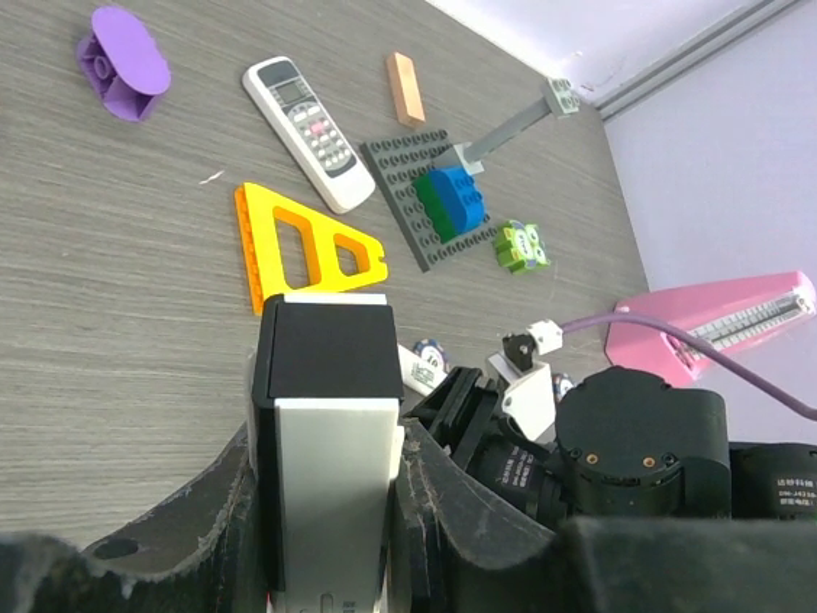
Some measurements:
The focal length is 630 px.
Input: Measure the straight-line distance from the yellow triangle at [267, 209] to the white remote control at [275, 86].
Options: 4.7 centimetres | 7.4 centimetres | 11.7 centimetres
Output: 11.7 centimetres
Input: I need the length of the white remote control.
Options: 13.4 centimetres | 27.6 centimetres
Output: 13.4 centimetres
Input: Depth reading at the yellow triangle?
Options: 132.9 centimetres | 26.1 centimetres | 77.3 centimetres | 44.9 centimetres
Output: 44.9 centimetres
